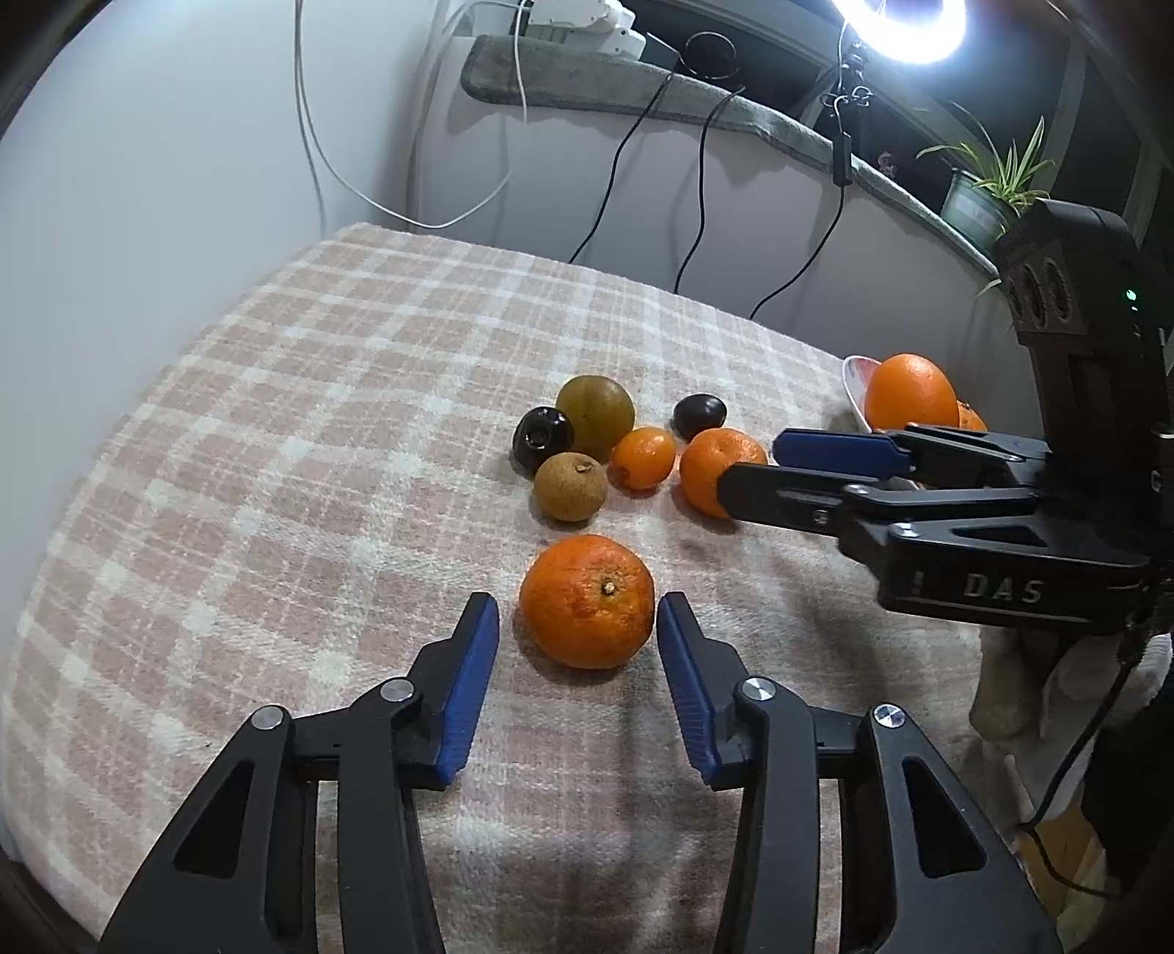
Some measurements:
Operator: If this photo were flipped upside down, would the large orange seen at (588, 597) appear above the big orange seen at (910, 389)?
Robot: Yes
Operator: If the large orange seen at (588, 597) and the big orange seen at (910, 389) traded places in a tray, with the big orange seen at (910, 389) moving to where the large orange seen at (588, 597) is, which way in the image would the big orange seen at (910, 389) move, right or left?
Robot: Left
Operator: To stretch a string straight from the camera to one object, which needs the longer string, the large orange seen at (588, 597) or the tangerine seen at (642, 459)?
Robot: The tangerine
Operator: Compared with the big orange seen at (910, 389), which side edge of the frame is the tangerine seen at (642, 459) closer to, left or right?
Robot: Left
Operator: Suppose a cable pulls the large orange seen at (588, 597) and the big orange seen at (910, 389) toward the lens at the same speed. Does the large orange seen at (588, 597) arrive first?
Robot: Yes
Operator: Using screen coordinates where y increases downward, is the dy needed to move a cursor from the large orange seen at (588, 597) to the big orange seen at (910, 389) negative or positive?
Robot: Negative
